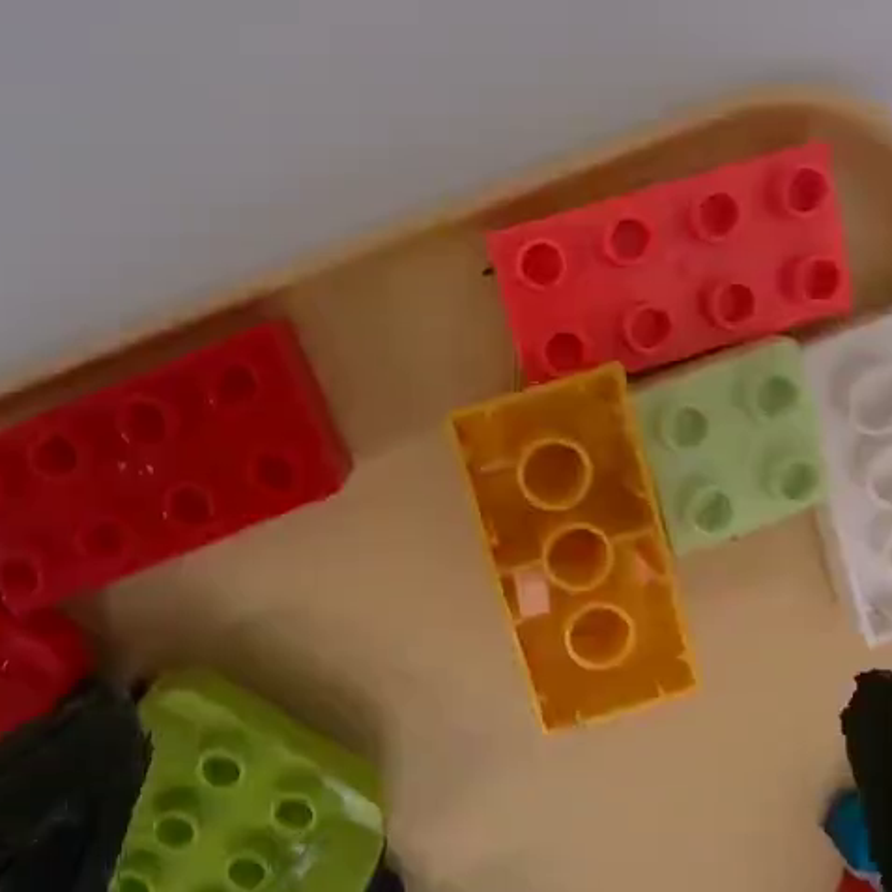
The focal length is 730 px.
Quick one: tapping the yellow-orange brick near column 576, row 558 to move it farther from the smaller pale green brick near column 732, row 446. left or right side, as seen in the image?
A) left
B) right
B)
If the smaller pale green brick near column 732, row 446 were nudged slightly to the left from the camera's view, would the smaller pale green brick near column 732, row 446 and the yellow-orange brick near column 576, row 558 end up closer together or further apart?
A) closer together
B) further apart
A)
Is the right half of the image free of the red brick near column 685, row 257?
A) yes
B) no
B)
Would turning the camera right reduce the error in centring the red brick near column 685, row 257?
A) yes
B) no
A)
